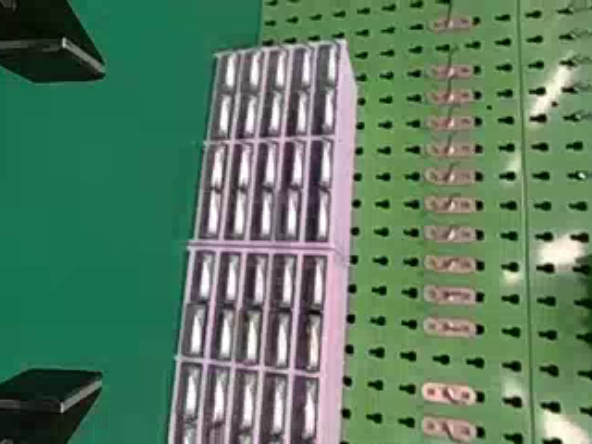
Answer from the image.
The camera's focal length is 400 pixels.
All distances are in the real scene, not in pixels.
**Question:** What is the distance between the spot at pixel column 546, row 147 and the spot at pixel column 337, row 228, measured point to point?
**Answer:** 38 cm

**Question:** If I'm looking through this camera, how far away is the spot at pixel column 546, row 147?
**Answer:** 66 cm

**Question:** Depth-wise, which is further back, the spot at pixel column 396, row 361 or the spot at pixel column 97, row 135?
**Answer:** the spot at pixel column 396, row 361

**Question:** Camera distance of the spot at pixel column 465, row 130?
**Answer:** 69 cm

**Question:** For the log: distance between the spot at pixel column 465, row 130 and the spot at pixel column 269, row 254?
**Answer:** 41 cm

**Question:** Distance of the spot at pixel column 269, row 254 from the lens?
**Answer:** 57 cm

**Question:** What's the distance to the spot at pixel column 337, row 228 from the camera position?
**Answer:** 59 cm

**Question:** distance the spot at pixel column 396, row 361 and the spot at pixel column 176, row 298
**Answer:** 36 cm

